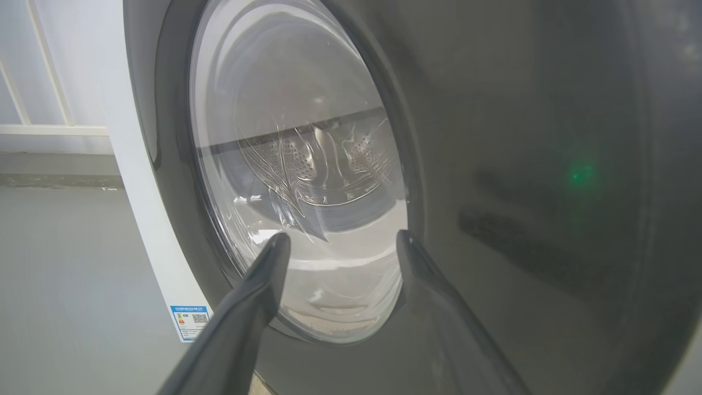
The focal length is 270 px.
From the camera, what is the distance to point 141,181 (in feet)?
1.213

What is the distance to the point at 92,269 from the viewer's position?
0.704m

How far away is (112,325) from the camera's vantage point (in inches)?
22.54

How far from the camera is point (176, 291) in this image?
1.536ft

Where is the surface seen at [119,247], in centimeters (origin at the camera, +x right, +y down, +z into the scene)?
(-68.1, 17.3, 78.4)

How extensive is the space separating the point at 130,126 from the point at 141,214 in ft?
0.445

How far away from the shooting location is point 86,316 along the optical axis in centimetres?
58.2

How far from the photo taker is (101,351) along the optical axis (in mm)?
521

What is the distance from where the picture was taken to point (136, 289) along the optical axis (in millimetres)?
662

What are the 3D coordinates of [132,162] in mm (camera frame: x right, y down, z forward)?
(-289, -35, 356)

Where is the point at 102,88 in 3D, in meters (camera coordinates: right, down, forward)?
(-0.291, -0.119, 0.309)

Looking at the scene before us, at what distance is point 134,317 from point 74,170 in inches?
29.23

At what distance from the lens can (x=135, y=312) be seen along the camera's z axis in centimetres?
60.6

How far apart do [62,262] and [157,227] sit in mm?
597

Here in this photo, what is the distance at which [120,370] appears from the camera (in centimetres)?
50.0
